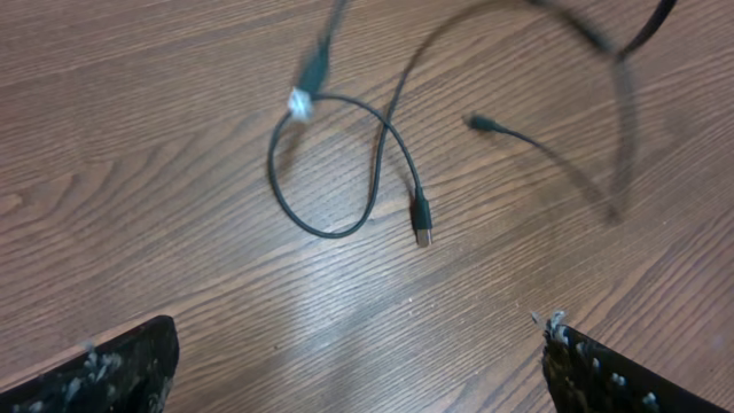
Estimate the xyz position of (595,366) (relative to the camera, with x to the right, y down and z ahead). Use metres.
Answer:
(0.046, 0.033, 0.075)

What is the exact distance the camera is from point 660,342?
1.134 ft

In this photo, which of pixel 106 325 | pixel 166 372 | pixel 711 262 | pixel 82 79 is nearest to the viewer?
pixel 166 372

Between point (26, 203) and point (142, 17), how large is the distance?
0.184 meters

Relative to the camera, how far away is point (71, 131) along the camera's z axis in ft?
0.966

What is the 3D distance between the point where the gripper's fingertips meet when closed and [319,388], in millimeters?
215

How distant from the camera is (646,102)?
42.1 cm

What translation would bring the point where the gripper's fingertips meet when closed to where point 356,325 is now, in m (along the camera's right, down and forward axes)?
(-0.009, 0.061, 0.202)

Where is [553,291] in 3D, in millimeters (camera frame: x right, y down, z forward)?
(169, 77, 338)

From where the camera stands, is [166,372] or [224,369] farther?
[224,369]

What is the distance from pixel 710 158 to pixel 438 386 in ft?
1.321

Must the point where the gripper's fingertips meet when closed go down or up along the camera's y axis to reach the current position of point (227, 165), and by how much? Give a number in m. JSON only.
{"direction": "up", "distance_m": 0.068}

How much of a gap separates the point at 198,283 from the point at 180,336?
0.039m

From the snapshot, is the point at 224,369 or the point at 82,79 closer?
the point at 224,369

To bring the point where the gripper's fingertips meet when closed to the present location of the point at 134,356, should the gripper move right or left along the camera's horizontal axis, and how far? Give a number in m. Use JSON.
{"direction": "left", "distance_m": 0.048}

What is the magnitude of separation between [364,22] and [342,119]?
113 mm

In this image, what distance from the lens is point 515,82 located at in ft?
1.286

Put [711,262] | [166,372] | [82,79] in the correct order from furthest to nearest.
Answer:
[711,262] > [82,79] > [166,372]

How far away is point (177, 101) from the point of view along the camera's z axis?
31.7 cm

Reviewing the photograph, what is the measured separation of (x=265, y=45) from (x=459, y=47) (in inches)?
7.75

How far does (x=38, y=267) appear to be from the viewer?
0.872 feet

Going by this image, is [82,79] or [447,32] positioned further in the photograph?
[447,32]

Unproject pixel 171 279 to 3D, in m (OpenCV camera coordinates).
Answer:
(-0.149, 0.055, 0.281)

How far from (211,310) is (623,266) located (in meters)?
0.375

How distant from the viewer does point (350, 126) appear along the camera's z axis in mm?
342

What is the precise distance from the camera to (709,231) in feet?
1.281

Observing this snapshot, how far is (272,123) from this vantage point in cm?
32.9
